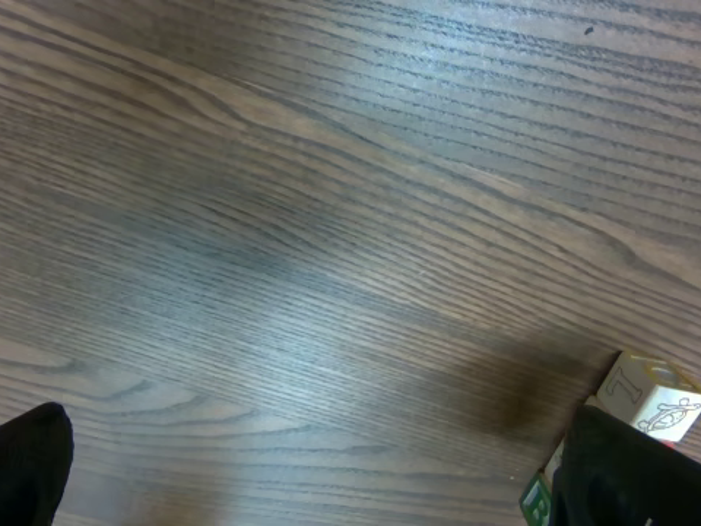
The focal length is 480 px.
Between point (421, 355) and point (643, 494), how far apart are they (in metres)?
0.18

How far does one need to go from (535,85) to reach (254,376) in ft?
0.63

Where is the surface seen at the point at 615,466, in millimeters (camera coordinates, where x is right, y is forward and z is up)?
(42, 78, -32)

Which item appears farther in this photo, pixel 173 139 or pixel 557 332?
pixel 557 332

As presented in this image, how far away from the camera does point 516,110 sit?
0.21m

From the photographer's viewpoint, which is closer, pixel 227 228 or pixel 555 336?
pixel 227 228

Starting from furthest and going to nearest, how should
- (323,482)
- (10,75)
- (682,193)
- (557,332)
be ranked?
1. (323,482)
2. (557,332)
3. (682,193)
4. (10,75)

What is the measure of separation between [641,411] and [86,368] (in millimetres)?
285

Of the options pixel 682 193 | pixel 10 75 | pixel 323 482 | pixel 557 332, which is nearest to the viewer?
pixel 10 75

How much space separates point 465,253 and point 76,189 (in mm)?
183

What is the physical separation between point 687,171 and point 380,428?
0.650 feet

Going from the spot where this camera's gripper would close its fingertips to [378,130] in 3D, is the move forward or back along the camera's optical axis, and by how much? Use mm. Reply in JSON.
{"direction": "forward", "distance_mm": 111}

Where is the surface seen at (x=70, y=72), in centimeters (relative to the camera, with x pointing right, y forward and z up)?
(-11.5, 18.4, 7.8)

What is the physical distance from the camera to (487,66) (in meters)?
0.20

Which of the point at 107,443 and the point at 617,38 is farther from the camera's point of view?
the point at 107,443

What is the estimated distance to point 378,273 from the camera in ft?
0.77

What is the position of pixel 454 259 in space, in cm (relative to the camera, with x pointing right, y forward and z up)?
(5.0, 23.4, 0.2)

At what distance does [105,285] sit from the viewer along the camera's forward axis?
0.22 meters

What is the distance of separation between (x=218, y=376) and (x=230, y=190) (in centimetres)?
10.4

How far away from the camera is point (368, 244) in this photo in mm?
227

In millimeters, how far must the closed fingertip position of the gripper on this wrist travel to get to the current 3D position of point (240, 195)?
140

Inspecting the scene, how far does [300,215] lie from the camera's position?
0.22 metres

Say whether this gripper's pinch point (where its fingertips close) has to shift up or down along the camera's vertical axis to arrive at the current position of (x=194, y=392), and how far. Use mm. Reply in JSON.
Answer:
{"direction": "down", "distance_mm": 37}

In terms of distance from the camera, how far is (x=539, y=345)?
0.851 ft

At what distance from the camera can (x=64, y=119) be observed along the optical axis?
0.19m

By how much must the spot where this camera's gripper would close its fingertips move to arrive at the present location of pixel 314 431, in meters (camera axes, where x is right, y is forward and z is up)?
(-0.012, 0.177, -0.063)

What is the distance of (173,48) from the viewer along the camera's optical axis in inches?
7.28
